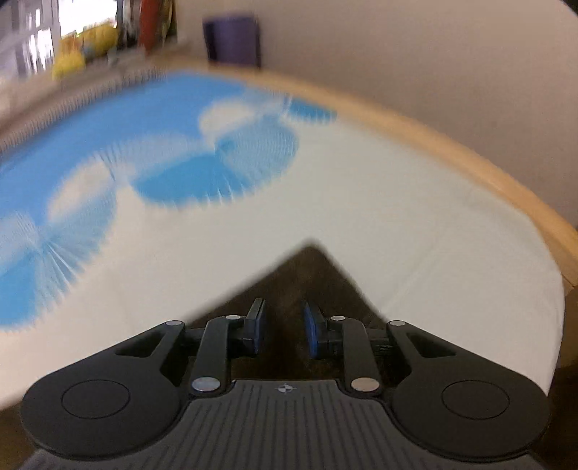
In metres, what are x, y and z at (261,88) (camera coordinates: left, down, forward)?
(0.057, -0.346, 0.535)

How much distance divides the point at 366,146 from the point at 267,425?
372 millimetres

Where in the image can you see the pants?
[307,275]

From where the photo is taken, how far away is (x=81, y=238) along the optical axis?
264mm

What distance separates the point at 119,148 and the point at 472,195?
1.890 feet

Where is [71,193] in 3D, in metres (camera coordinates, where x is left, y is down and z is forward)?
(0.349, -0.080, 0.331)

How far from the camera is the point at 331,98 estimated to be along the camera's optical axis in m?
0.44

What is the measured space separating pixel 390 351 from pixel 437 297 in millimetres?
158

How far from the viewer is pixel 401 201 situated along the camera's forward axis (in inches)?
11.18

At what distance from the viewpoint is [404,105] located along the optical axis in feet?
2.22

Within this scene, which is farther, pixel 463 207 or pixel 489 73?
pixel 489 73

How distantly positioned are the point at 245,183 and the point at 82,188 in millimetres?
281

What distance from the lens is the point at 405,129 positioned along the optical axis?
14.03 inches

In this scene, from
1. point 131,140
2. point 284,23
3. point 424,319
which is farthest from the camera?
point 284,23

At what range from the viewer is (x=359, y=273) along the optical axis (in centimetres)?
22.9

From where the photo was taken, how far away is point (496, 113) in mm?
463

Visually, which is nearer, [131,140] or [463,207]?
[463,207]

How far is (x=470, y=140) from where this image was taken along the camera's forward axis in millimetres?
565
